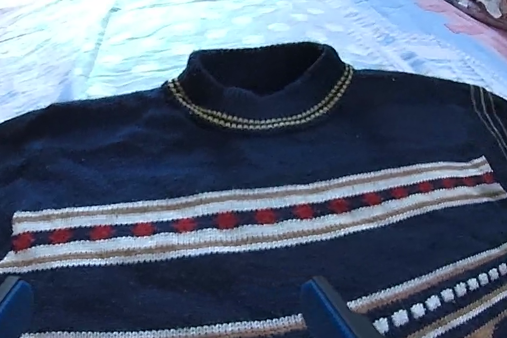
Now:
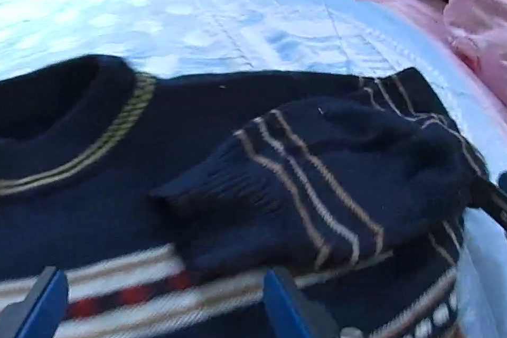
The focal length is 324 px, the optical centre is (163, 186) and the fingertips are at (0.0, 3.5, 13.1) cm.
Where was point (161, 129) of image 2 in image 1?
[364, 100]
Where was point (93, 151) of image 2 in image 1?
[319, 108]
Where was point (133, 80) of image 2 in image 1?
[341, 65]
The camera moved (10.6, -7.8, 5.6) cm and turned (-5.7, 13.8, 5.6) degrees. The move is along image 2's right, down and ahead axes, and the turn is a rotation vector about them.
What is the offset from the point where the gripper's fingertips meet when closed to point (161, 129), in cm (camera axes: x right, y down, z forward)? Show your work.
Same point in image 1: (364, 100)
Lens distortion: too large to triangulate
Estimated depth ≈ 20.7 cm
Right of the camera = (x − centre x) × depth ÷ focal length = (161 − 163) × 20.7 ÷ 324 = -0.1 cm
Down from the camera = (y − centre y) × depth ÷ focal length = (129 − 186) × 20.7 ÷ 324 = -3.6 cm
Offset = (right, down, depth) − fingertips = (-0.1, -3.6, 20.7) − (0.0, 3.5, 13.1) = (-0.1, -7.1, 7.6) cm
Between the fingers? no
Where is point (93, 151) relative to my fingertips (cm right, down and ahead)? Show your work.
Same point in image 1: (319, 108)
Lens distortion: too large to triangulate
Estimated depth ≈ 20.3 cm
Right of the camera ≈ -4.5 cm
Down from the camera ≈ -2.3 cm
Offset = (right, down, depth) − fingertips = (-4.5, -2.3, 20.3) − (0.0, 3.5, 13.1) = (-4.5, -5.8, 7.2) cm
Between the fingers? no
